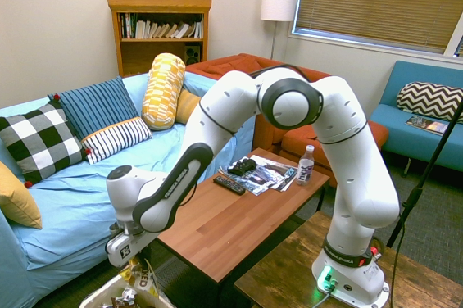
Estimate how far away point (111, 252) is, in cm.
87.1
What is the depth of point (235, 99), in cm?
69.9
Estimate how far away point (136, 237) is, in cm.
91.5
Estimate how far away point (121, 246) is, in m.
0.88
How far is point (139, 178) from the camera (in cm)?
82.7
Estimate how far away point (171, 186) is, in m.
0.74
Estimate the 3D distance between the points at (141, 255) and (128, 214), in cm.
16.7
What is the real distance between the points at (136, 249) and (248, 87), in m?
0.53
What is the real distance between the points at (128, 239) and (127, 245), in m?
0.02
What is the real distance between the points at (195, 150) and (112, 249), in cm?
36.3
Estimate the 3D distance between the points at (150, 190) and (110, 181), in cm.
10.8
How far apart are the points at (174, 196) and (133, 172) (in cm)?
14.4
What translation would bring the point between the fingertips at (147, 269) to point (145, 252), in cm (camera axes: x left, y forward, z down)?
0.0, -4.3, -6.0
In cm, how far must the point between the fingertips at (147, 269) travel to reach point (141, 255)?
7.8
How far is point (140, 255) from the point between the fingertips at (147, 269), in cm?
8.1
